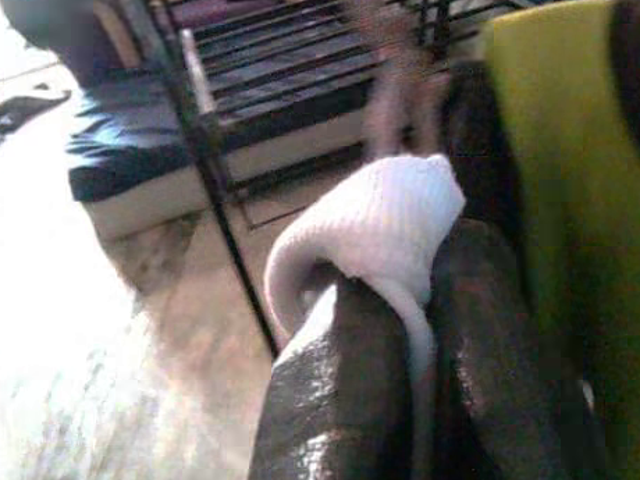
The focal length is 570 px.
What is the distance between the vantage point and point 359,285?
6.8cm

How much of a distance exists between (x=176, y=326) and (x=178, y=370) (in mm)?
108

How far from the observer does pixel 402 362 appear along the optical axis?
6.2 cm

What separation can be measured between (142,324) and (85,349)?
0.376ft

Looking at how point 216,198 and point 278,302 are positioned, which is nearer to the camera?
point 278,302

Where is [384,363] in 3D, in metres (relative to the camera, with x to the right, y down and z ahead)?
(0.007, 0.013, 0.061)

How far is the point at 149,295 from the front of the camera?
121.1 cm

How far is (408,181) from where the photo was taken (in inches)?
2.98

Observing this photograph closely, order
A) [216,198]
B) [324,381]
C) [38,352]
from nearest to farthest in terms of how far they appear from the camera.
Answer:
[324,381] → [216,198] → [38,352]

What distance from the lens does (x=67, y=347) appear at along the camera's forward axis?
1152mm

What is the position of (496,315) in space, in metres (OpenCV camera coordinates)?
(0.020, 0.009, 0.064)

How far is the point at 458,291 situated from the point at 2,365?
1284 millimetres

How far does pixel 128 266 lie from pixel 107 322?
0.16 m

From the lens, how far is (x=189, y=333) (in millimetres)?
1105

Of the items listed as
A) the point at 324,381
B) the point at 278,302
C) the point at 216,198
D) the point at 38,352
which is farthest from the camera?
the point at 38,352

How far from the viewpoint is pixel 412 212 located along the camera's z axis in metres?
0.07

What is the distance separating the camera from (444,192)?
7.8 cm

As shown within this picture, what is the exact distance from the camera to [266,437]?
0.201ft

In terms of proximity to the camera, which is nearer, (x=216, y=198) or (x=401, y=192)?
(x=401, y=192)

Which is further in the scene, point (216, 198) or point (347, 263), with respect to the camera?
point (216, 198)

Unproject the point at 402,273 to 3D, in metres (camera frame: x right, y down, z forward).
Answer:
(0.010, 0.004, 0.068)

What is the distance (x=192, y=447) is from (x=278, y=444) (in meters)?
0.94
